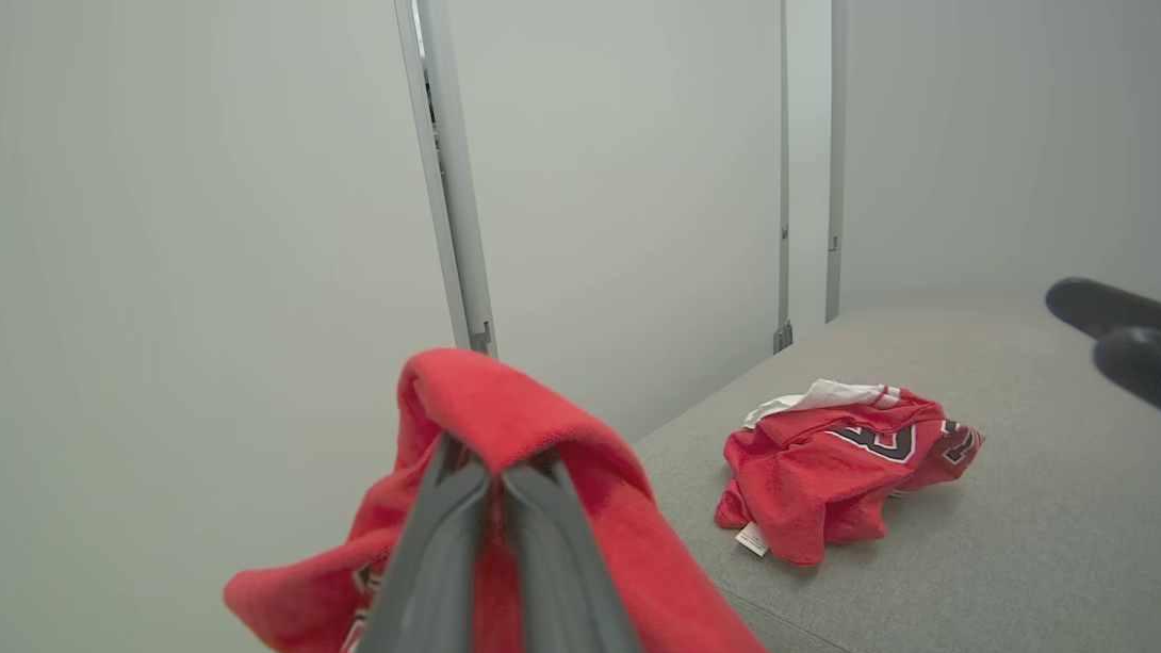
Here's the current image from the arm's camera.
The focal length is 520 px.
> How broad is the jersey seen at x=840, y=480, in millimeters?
136 mm
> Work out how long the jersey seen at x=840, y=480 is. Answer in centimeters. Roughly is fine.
19 cm
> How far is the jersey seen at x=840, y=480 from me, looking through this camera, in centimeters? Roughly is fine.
42 cm
